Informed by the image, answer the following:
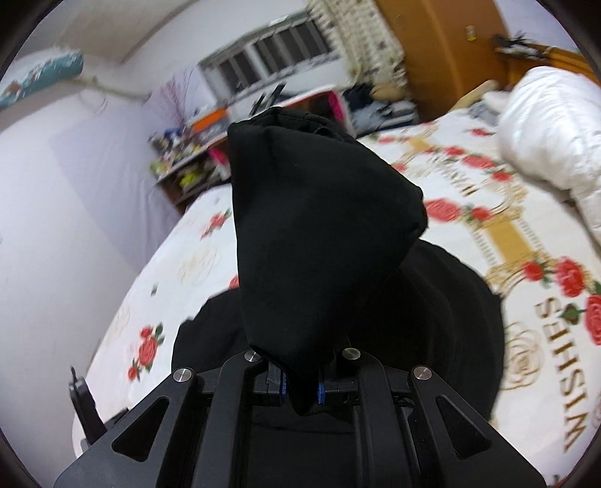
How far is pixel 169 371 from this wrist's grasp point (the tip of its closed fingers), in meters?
0.47

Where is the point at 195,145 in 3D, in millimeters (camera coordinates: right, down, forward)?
(-841, -874, 1614)

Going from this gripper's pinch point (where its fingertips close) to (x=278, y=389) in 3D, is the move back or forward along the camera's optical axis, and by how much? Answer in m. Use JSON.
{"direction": "back", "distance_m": 0.060}

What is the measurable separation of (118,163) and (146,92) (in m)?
0.80

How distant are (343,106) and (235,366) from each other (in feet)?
3.92

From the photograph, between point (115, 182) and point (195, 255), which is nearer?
point (195, 255)

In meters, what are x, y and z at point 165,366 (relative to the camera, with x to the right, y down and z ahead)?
(-0.310, 0.266, 0.426)

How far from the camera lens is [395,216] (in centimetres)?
7.2

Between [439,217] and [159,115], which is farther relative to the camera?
[159,115]

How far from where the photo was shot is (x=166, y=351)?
463 mm

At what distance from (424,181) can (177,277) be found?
2.682 ft

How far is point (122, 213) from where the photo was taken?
1.29 m

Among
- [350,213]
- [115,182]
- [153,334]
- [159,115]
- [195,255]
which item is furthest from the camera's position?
[159,115]

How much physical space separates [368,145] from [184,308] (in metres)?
0.94

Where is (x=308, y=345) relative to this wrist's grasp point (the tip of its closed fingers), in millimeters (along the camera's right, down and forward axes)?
(2, -5, -55)

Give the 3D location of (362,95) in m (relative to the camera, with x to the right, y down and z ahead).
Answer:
(0.422, -1.044, 1.233)

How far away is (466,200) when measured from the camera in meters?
0.43

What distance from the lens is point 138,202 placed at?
4.711 feet

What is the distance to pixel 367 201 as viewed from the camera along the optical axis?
7.4cm

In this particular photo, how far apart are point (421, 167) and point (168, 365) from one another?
2.887 ft

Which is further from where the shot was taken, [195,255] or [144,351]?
[195,255]

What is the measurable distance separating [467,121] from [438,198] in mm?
664

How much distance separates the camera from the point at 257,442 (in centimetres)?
22.8

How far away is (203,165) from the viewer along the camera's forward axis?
168.9cm

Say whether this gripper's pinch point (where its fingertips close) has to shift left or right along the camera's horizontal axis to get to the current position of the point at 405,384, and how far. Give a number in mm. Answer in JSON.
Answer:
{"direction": "right", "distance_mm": 36}

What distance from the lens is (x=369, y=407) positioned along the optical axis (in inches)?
2.12

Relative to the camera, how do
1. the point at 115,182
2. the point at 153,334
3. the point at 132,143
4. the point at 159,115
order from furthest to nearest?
the point at 159,115
the point at 132,143
the point at 115,182
the point at 153,334
